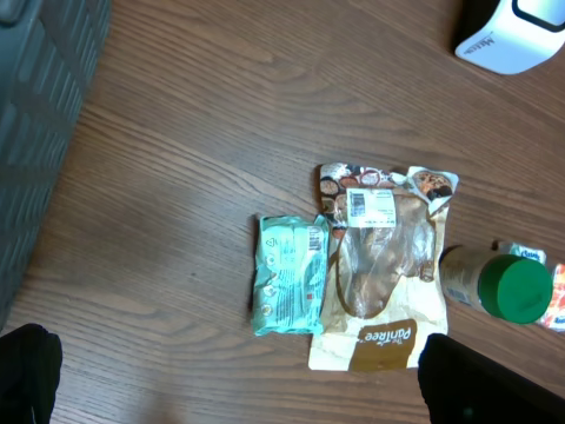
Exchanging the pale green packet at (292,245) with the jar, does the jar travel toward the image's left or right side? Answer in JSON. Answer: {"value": "left"}
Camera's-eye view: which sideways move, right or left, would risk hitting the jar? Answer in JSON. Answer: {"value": "right"}
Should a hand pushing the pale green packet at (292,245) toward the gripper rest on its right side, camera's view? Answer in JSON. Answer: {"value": "yes"}
